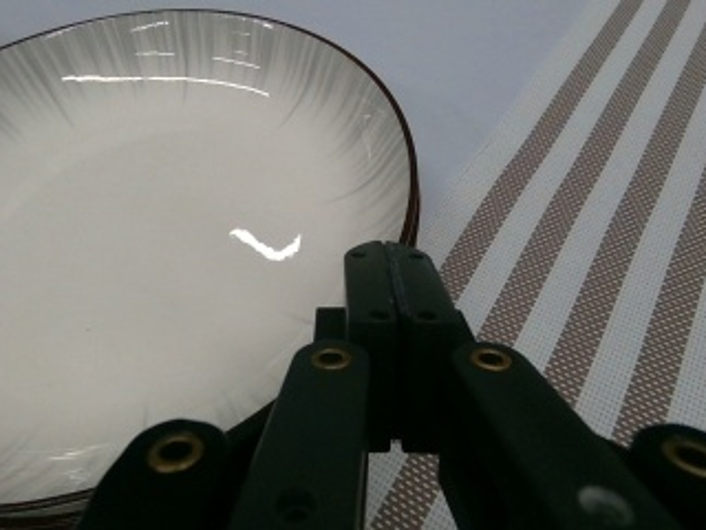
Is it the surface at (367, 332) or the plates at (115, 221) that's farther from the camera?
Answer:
The plates at (115, 221) is deeper.
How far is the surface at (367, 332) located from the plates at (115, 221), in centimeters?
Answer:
Around 13.8 cm, point to point.
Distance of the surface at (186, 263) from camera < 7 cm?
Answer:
No.
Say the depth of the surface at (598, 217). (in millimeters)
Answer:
183 mm, roughly.
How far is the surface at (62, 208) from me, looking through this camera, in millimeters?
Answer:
181 mm from the camera.
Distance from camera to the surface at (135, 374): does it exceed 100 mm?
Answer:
Yes.
